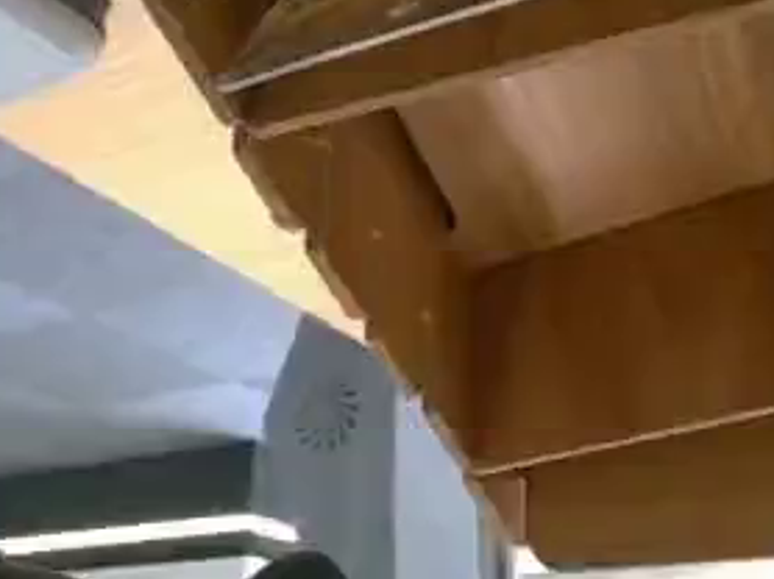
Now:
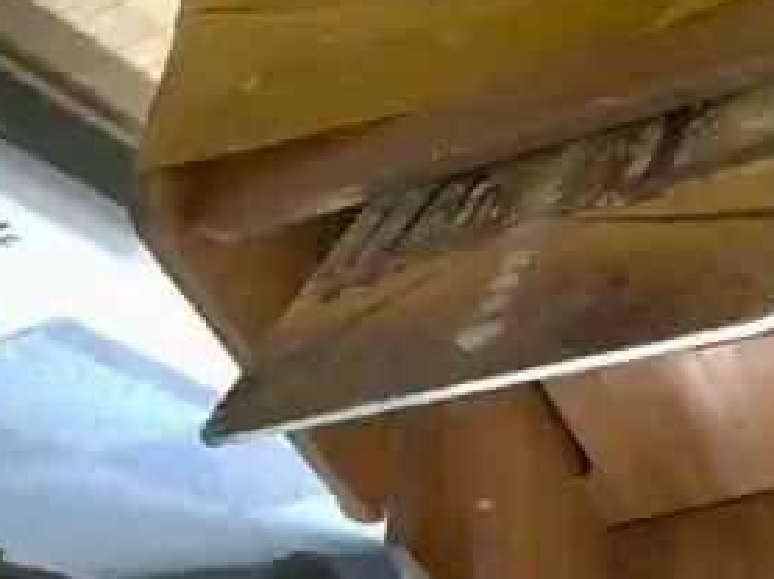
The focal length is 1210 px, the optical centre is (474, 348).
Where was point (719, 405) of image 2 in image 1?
[552, 158]
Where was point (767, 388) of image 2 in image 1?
[587, 141]
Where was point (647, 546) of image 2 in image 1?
[499, 283]
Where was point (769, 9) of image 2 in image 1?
out of view
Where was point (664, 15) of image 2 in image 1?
out of view
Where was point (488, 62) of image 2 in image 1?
out of view
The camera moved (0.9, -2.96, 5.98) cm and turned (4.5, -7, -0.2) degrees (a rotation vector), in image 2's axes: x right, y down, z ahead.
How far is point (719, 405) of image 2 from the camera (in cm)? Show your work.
Match in image 1: (552, 158)
Lens distortion: small
With the camera's turn undone = (552, 158) rotated by (-4.5, 7, 0.2) degrees = (702, 253)
Shift in y = 253 − 405 = -152 px
Pixels from centre = 253 − 348 = -95 px
Depth = (focal length × move down − pixels from centre × move ahead) ÷ shift = (1210 × (-2.96) − (-95) × 5.98) ÷ (-152) = (-3581.6 − (-568.1)) ÷ (-152) = -3013.5 ÷ (-152) = 19.8 cm
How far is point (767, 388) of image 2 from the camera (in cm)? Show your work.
Match in image 1: (587, 141)
Lens distortion: small
With the camera's turn undone = (587, 141) rotated by (-4.5, 7, 0.2) degrees = (737, 235)
Shift in y = 235 − 388 = -153 px
Pixels from centre = 235 − 348 = -113 px
Depth = (focal length × move down − pixels from centre × move ahead) ÷ shift = (1210 × (-2.96) − (-113) × 5.98) ÷ (-153) = (-3581.6 − (-675.74)) ÷ (-153) = -2905.86 ÷ (-153) = 19.0 cm
